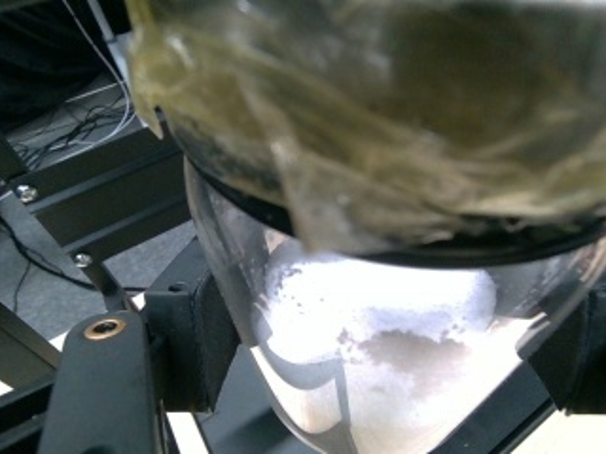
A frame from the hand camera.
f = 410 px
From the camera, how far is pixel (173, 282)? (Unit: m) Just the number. 0.079
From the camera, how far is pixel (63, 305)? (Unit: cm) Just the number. 126.1
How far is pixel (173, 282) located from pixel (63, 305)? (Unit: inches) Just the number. 54.4
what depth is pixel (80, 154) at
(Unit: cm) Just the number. 19.6
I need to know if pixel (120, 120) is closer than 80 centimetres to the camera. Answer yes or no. no
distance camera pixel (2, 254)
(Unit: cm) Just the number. 143.2
